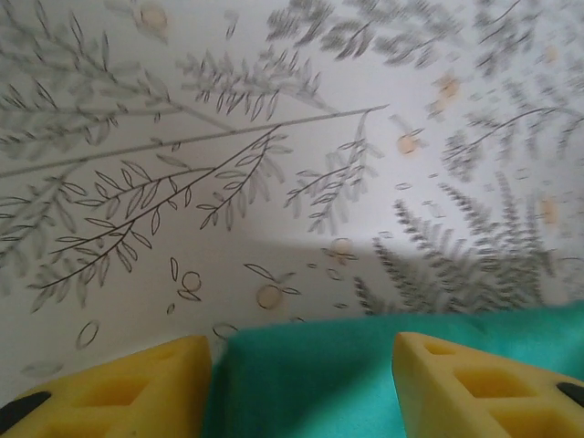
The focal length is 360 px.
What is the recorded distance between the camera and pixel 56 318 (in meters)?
0.093

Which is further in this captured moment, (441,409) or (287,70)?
(287,70)

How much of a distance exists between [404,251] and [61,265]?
0.400ft

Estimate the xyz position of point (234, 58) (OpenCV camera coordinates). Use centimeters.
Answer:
(-2.1, -5.5, 12.1)

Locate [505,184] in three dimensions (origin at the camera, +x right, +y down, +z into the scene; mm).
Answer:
(110, -18, 184)

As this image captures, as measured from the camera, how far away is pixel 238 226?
11.8cm

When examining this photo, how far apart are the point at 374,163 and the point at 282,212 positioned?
0.047 meters

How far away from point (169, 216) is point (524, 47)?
215 millimetres

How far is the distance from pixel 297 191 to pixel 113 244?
0.202 ft

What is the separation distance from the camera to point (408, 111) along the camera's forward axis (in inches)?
6.14

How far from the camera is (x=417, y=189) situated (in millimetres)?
155

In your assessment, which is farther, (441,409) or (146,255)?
(146,255)

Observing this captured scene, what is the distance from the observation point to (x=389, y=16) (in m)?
0.155

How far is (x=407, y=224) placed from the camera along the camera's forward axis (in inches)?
5.94

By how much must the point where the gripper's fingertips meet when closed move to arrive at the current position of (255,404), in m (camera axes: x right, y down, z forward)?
(-0.014, 0.022, 0.013)

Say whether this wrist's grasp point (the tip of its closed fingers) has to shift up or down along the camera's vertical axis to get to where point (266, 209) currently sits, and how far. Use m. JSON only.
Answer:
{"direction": "up", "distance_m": 0.038}

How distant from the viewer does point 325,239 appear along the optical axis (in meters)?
0.132

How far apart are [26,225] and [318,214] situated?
8.8 cm

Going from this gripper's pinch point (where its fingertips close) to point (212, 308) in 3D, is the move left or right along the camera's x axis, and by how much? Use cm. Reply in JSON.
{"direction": "left", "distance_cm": 2.8}

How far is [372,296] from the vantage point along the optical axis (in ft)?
0.459

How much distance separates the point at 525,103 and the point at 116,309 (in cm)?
22.3

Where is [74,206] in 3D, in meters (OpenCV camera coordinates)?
(-0.061, -0.004, 0.097)

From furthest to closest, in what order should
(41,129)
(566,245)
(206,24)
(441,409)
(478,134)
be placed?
(566,245) → (478,134) → (206,24) → (41,129) → (441,409)

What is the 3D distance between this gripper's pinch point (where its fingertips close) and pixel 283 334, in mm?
23

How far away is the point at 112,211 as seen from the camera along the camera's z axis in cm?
10.1

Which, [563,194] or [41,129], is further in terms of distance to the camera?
[563,194]

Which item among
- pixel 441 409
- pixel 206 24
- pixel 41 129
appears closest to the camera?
pixel 441 409
